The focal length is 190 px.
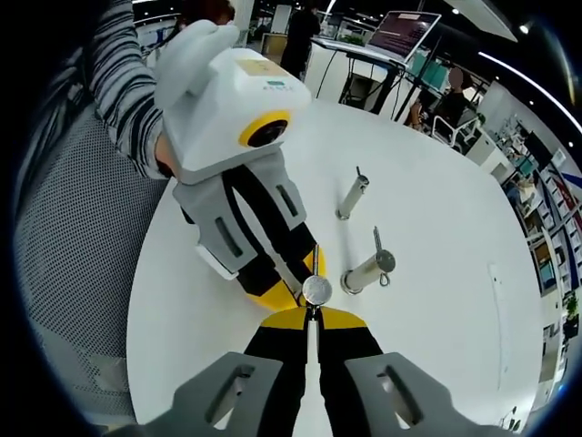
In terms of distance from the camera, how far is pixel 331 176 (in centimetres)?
26.6

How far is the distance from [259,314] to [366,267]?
0.101 metres

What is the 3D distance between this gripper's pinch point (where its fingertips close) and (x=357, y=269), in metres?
0.063

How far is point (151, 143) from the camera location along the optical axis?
3.55 inches

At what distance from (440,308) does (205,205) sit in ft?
0.914

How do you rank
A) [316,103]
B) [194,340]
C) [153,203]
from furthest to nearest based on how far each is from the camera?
[316,103]
[153,203]
[194,340]

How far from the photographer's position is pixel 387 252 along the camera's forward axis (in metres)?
0.139

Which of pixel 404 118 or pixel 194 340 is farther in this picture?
pixel 404 118

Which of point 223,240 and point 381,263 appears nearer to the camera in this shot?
point 223,240

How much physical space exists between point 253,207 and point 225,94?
95mm

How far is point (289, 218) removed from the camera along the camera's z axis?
0.141 metres

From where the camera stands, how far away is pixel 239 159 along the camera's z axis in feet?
0.349

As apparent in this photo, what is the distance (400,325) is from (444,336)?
0.083m

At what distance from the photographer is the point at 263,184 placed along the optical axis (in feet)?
0.432

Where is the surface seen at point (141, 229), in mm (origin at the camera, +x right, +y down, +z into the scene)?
(-206, 9, 182)

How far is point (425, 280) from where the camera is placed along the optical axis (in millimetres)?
204

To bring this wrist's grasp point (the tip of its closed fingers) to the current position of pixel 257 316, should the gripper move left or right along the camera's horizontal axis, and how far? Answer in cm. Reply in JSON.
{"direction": "left", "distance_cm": 4.4}

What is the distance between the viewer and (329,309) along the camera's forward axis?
0.108m

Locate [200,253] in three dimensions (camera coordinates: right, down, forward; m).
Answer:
(-0.059, 0.018, 0.100)

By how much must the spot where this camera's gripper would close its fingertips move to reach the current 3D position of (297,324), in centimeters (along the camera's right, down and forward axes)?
(-0.7, -0.9, -3.6)

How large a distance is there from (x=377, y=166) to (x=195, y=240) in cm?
29.8

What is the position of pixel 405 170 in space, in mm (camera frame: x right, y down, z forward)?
(196, -101, 323)

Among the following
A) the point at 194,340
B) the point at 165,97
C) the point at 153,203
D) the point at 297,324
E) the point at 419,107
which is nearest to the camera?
the point at 165,97

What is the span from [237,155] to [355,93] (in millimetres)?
2475

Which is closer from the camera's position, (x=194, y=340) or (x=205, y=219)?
(x=205, y=219)

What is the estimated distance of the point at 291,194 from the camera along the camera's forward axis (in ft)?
0.476

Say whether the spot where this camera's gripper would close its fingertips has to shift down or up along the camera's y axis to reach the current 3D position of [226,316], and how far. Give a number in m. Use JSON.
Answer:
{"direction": "down", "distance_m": 0.021}
